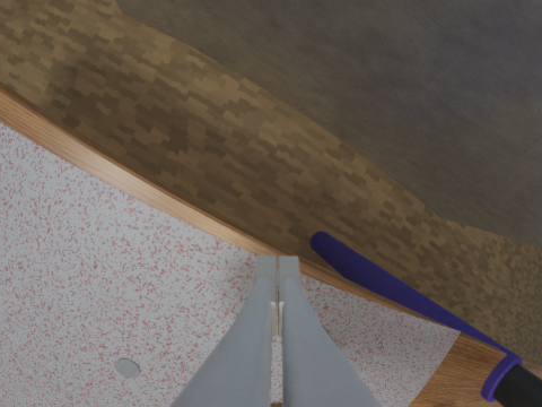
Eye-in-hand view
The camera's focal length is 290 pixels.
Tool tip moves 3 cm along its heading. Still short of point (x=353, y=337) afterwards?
Yep.

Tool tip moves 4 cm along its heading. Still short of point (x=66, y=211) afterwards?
Nope.

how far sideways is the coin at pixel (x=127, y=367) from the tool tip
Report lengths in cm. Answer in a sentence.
Compared with the fingertips, the coin at pixel (x=127, y=367) sits off to the side by 12 cm to the left.

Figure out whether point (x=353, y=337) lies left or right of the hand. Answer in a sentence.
Horizontally, point (x=353, y=337) is offset from the gripper to the right.

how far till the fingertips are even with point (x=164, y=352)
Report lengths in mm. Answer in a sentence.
Ignoring sideways offset, point (x=164, y=352) is ahead of the fingertips along the gripper's pointing direction by 11 mm.

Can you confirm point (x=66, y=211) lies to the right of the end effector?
Nope.

